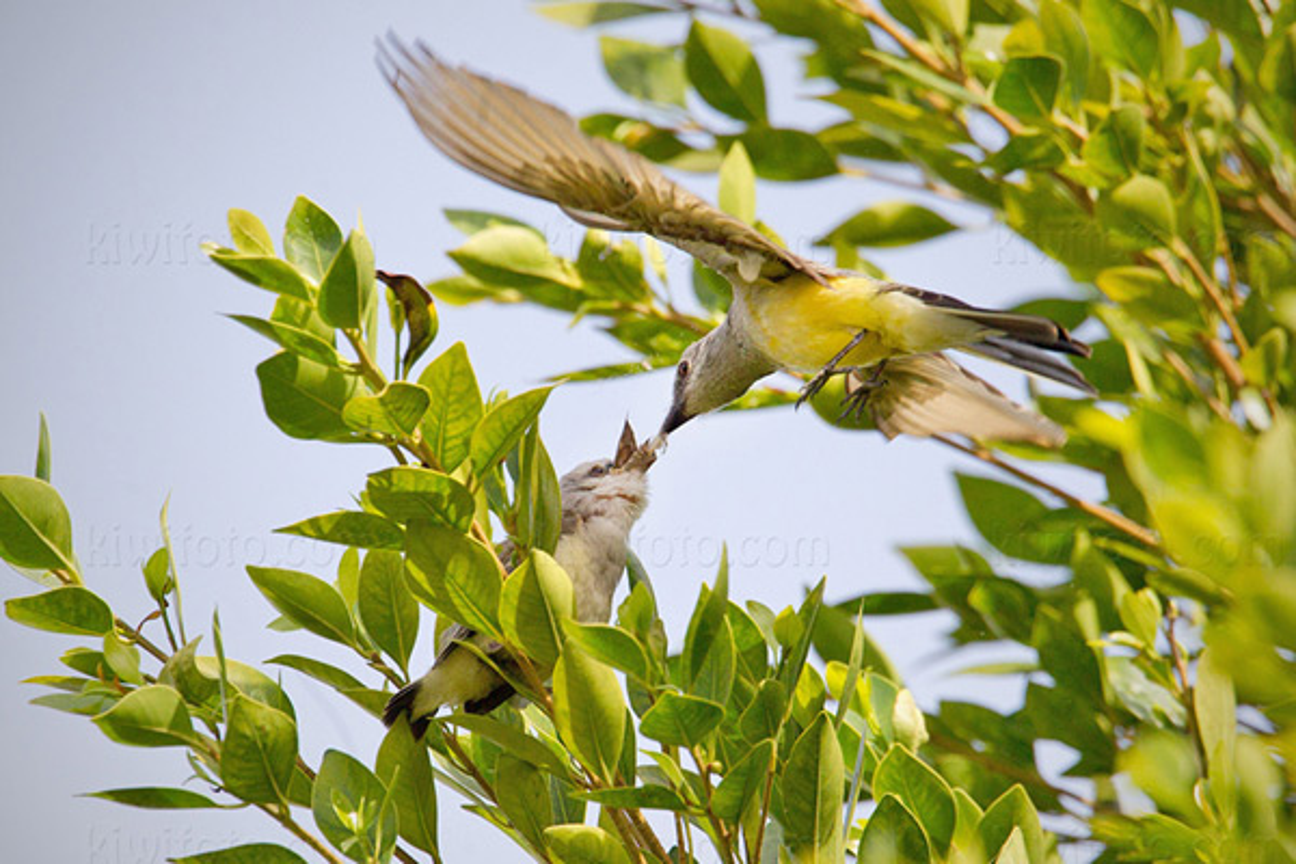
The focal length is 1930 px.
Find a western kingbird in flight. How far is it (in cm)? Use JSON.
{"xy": [754, 271], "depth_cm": 63.8}
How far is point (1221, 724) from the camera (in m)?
0.447
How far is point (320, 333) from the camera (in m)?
0.478
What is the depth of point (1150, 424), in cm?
33.9
